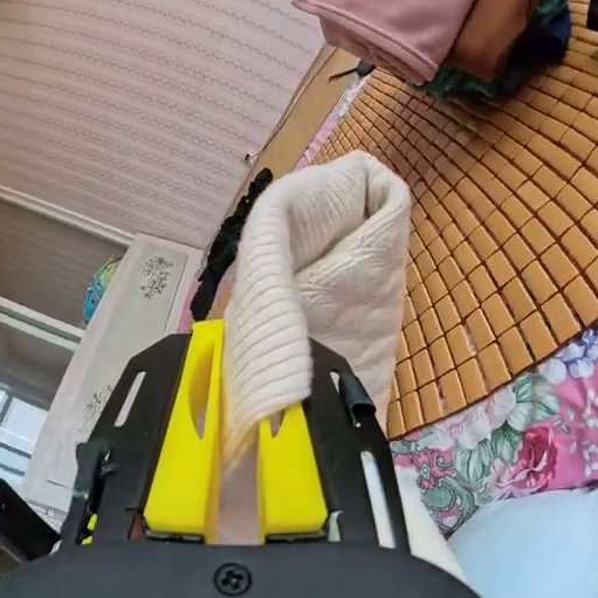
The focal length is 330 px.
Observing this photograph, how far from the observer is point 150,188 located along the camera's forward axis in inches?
84.16

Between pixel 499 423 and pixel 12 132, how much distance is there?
290.7cm

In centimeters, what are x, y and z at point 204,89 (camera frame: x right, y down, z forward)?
(-51.0, -126.6, 170.1)

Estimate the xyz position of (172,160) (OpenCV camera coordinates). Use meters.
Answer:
(-0.819, -0.952, 2.011)

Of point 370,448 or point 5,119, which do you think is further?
point 5,119

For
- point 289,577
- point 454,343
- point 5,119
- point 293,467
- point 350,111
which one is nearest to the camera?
point 289,577

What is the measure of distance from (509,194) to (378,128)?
16.71 inches

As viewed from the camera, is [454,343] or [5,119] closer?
[454,343]

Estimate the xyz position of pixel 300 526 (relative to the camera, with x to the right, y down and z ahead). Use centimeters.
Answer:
(0.2, 4.5, 5.6)

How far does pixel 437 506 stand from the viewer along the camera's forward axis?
26.4cm

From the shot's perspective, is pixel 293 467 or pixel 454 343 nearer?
pixel 293 467

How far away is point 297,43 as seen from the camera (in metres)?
1.552

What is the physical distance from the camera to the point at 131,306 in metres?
1.896

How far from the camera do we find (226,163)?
206.2cm

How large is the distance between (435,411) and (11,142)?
2.889 m

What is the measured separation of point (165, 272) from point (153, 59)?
4.661 ft

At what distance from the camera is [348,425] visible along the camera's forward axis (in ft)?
0.259

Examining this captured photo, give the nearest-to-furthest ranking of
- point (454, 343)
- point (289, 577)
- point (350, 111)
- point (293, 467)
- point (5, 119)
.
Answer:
point (289, 577) → point (293, 467) → point (454, 343) → point (350, 111) → point (5, 119)

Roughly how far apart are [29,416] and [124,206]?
1.638m

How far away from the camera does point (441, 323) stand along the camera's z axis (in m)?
0.353

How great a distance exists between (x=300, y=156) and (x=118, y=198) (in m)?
1.703

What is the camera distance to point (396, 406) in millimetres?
361

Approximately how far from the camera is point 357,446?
0.074m
